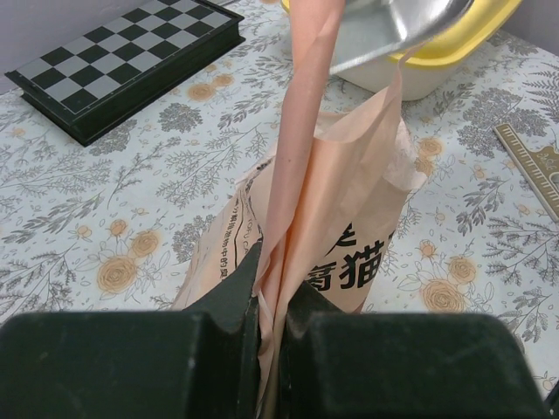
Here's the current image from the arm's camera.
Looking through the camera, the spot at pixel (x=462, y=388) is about 3.0 cm away.
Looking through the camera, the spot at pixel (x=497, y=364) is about 3.1 cm away.
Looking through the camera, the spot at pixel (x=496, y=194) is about 40.3 cm away.
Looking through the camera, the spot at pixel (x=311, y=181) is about 8.6 cm away.
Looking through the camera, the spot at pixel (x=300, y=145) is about 8.2 cm away.
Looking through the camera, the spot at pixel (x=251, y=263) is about 12.0 cm away.
